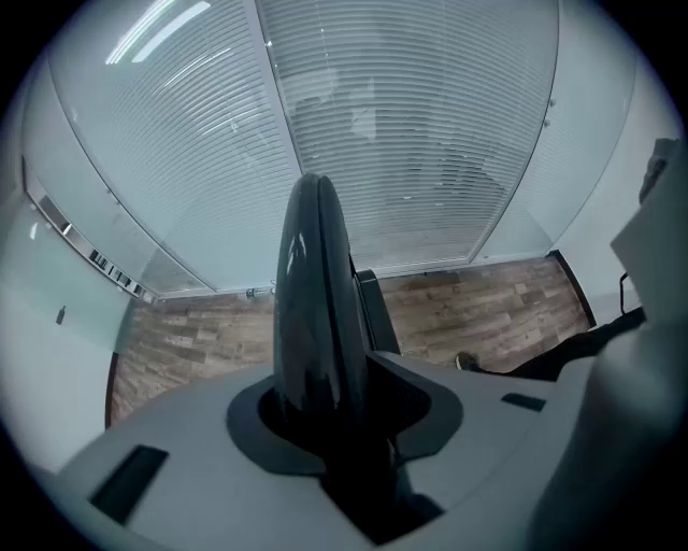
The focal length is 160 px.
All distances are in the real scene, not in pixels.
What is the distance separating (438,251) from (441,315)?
445mm

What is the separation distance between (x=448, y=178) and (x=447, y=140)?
18.0cm

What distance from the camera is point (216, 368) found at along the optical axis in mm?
930

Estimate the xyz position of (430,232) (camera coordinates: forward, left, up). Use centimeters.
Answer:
(89.5, -51.4, 25.4)

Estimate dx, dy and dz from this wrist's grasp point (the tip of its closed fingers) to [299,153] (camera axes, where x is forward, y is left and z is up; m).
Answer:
(0.393, 0.175, 0.501)

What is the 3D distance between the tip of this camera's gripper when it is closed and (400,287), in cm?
110.4

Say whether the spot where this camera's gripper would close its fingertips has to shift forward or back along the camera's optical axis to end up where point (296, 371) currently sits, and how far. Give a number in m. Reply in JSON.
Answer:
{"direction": "back", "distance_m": 0.043}

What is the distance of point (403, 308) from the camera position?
1.058m

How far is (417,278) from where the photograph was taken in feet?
3.815

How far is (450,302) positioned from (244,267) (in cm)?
146.0

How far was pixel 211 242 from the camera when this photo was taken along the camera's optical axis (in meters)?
0.804

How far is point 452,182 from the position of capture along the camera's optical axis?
24.61 inches

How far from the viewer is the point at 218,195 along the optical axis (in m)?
0.586

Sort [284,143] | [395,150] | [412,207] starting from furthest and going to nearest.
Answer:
[412,207]
[395,150]
[284,143]

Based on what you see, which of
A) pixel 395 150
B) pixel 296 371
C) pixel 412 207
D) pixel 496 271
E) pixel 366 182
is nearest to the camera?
pixel 296 371

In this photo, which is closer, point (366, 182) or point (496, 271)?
point (366, 182)

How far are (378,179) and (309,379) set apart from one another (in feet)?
2.414

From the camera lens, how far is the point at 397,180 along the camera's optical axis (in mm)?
628

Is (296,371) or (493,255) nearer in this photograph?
(296,371)

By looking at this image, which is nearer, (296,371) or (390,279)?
(296,371)

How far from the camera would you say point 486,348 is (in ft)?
2.695

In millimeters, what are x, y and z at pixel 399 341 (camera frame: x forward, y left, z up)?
(950, -341, -419)

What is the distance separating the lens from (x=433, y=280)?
1.132 m

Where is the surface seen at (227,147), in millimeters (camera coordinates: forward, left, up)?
(435, 441, 477)

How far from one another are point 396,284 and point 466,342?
2.047ft

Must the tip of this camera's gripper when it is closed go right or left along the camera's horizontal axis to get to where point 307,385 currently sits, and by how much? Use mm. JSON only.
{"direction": "left", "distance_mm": 25}

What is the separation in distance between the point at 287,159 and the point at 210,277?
1115 millimetres
